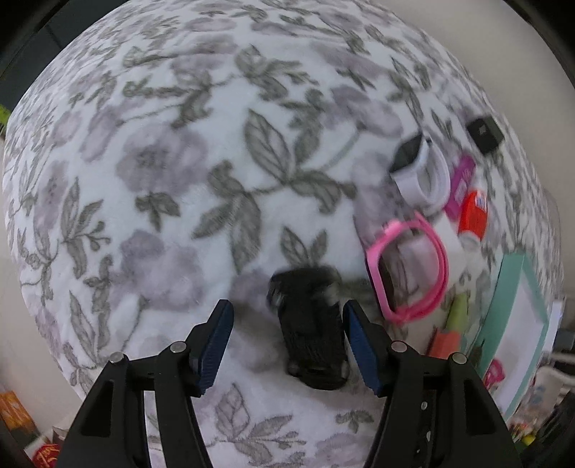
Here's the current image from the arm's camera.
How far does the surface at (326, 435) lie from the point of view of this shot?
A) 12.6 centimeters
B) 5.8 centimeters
A
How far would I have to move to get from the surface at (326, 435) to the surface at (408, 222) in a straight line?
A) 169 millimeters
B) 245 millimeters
A
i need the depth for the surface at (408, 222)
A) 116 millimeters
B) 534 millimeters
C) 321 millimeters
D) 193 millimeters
A
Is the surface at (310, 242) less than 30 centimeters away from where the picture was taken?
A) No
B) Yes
B
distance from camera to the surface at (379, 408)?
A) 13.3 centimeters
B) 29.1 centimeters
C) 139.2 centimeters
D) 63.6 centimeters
A
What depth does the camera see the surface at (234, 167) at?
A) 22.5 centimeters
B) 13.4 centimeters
B
